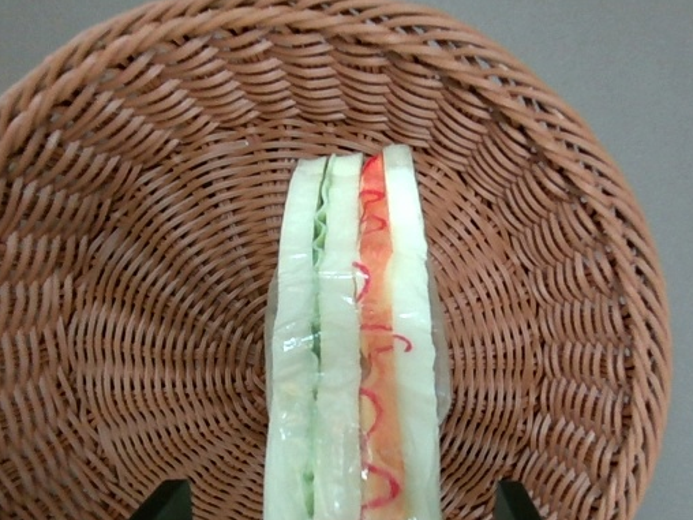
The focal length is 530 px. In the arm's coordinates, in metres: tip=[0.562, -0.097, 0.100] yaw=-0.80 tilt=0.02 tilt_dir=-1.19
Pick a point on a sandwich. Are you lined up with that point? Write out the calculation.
Sandwich: at (352, 397)
Going straight down, the gripper lands at: (347, 490)
Gap right in the image ≈ 0.003 m
Gap up in the image ≈ 0.033 m
Image right, in the arm's axes = (cos(yaw), sin(yaw)) = (cos(-0.80), sin(-0.80)) = (0.697, -0.717)
Image up, in the arm's axes = (-sin(yaw), cos(yaw)) = (0.717, 0.697)
Move = gap right · image right + gap up · image up = 0.003 · (0.697, -0.717) + 0.033 · (0.717, 0.697) = (0.026, 0.021) m
Target = tip + move = (0.562, -0.097) + (0.026, 0.021) = (0.588, -0.076) m
Length of the move = √(0.026² + 0.021²) = 0.033 m
Lined up (within 0.02 m)? 0.033 ≥ 0.02, so no
